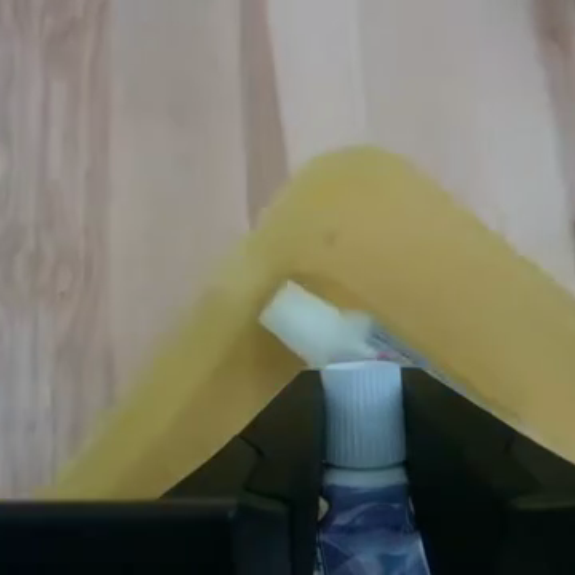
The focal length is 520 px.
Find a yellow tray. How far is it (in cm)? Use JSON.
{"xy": [364, 233], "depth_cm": 17.9}
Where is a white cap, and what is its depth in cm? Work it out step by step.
Position in the image: (364, 417)
Opposite edges: (360, 361), (367, 468)
Apparent size = √((367 - 360)² + (468 - 361)²) = 107 px
True size ≈ 1.9 cm
Depth = focal length · true size / apparent size = 520 · 1.9 / 107 = 9.2 cm
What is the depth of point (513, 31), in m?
0.208
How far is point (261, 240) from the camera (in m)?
0.172
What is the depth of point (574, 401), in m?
0.184
